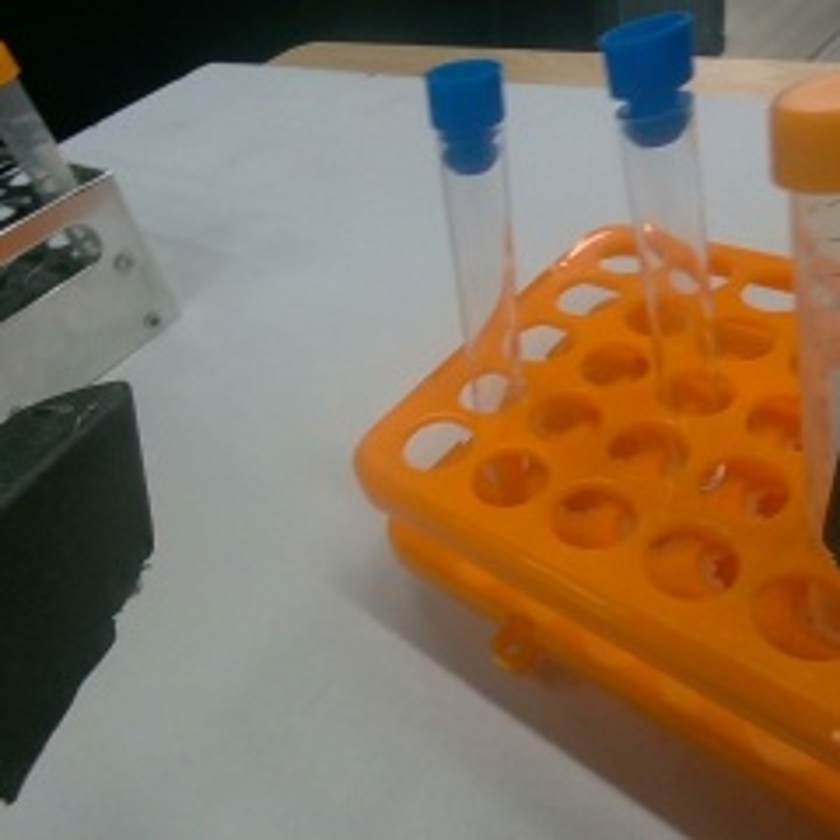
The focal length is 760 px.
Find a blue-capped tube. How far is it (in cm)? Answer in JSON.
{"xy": [463, 82], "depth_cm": 14.8}
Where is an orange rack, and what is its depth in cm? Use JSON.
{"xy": [596, 509], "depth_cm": 16.8}
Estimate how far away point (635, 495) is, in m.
0.163
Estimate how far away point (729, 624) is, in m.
0.136
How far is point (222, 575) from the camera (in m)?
0.238
